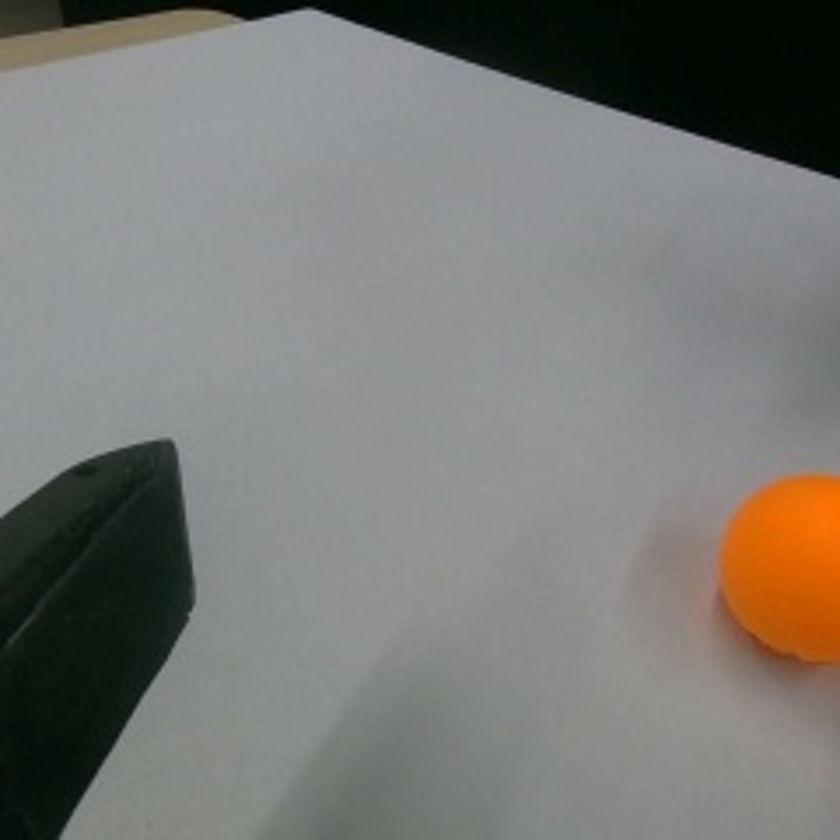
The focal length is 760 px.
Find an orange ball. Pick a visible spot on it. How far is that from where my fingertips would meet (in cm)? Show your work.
Where the fingertips would meet: at (530, 470), depth ≈ 11.4 cm
Orange ball: at (813, 537), depth ≈ 15.0 cm
Ahead = object depth - fingertip depth = 15.0 - 11.4 = 3.6 cm
Right of the fingertips ≈ 5.9 cm
Down from the fingertips ≈ 1.6 cm
Total distance = sqrt(ahead^2 + right^2 + down^2) = sqrt(3.6^2 + 5.9^2 + 1.6^2) = 7.1 cm
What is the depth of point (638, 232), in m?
0.321
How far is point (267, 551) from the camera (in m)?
0.171
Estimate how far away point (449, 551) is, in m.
0.179
